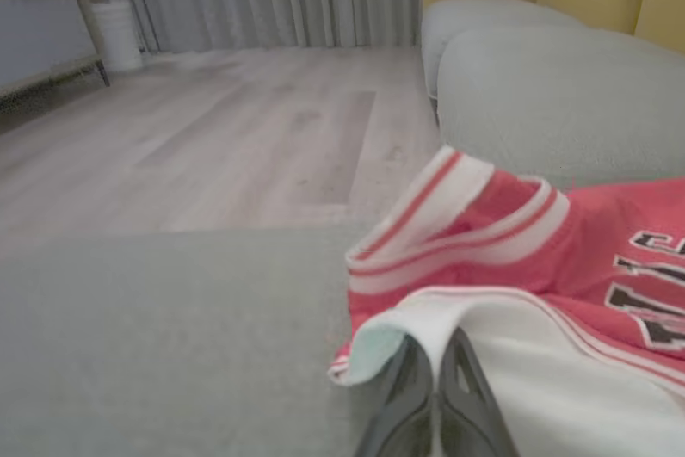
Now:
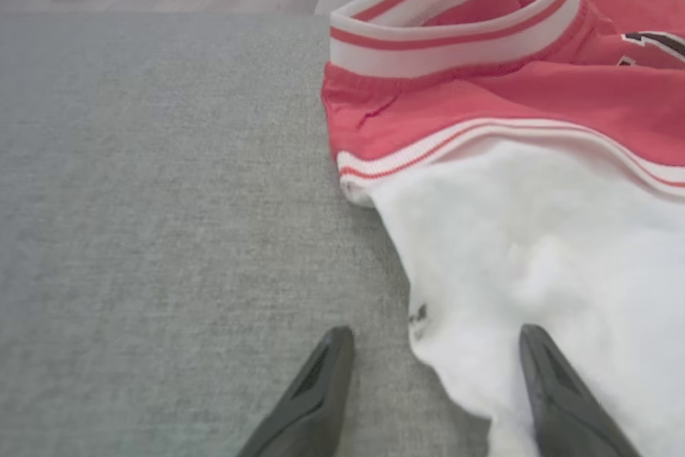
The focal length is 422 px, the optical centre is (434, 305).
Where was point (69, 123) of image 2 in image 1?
[186, 405]
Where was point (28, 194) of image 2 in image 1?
out of view
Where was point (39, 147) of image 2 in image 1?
[163, 440]
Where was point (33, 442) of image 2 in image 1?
out of view
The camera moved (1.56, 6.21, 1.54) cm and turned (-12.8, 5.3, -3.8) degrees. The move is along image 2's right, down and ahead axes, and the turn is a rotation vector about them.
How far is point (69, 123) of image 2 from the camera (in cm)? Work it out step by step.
Match in image 1: (186, 405)
Lens distortion: too large to triangulate
Estimated depth ≈ 14.6 cm
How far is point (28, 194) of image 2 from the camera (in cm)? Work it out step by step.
Match in image 1: out of view, so can't triangulate
Estimated depth ≈ 12.2 cm
